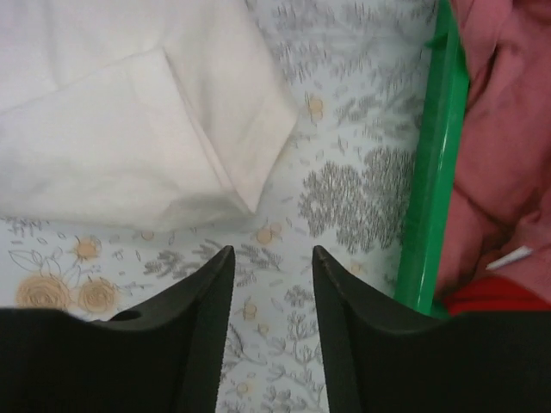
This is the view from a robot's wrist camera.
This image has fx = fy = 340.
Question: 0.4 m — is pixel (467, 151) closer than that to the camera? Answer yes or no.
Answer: Yes.

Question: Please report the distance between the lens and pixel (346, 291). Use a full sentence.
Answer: Measured from the camera, pixel (346, 291) is 9.3 cm away.

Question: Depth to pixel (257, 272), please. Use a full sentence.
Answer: From the lens, pixel (257, 272) is about 26.6 cm away.

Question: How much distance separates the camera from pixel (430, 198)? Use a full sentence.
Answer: The z-distance from the camera to pixel (430, 198) is 20.3 cm.

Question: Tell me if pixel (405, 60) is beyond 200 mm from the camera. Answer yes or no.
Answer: Yes.

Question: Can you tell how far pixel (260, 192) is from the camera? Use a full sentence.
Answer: Seen from the camera, pixel (260, 192) lies at a depth of 23.3 cm.

